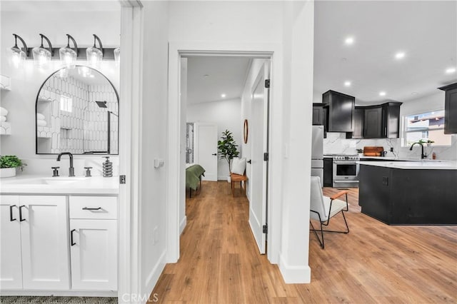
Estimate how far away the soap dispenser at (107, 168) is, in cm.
186.3
